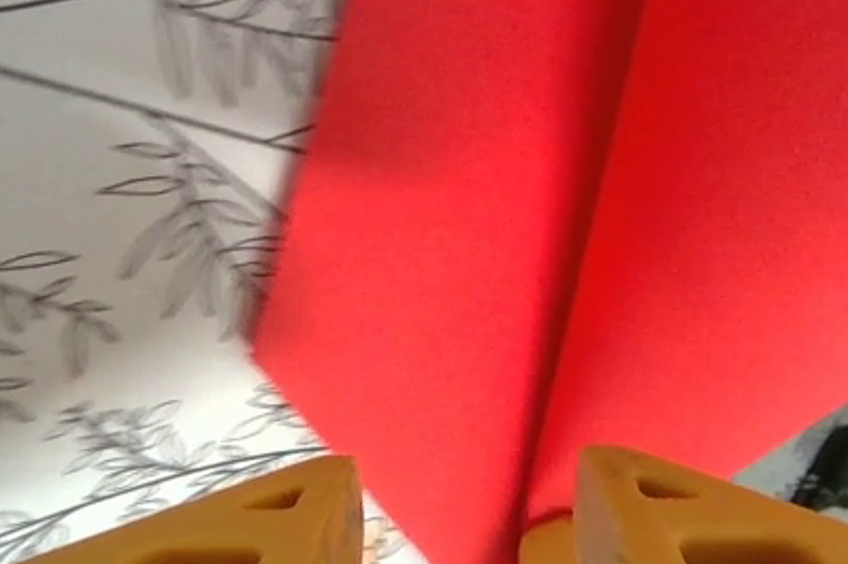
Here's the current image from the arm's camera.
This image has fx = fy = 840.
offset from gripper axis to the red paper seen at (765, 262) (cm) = right 5 and up 0
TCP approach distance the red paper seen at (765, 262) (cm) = 4
